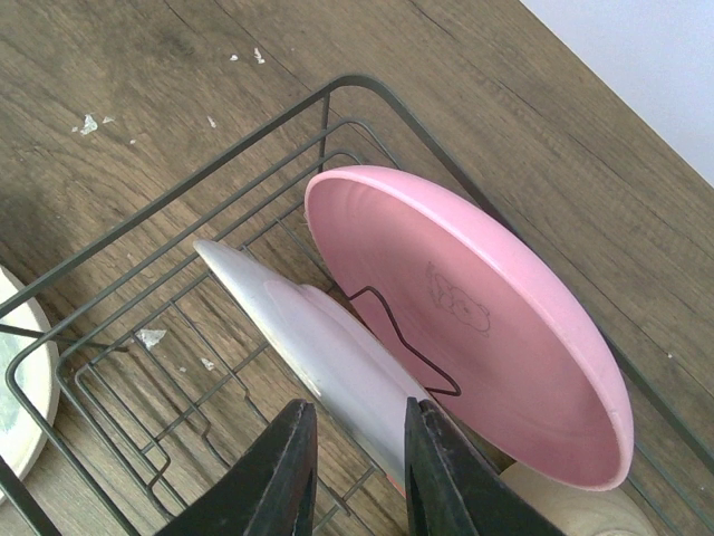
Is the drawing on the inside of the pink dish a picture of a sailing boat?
No, the drawing is a simple outline that resembles an animal, not a sailing boat.
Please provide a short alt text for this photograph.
A robot gripper reaches towards dishes standing in a dark wire rack on a wood-grain surface.
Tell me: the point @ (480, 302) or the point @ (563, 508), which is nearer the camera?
Out of the point @ (480, 302) and the point @ (563, 508), closest to the camera is the point @ (480, 302).
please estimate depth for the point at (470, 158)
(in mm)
The photo places the point at (470, 158) at a depth of 371mm.
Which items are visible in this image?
Wire rack, pink dish, pale shiny dish, other pale dishes, black gripper fingers, white flakes
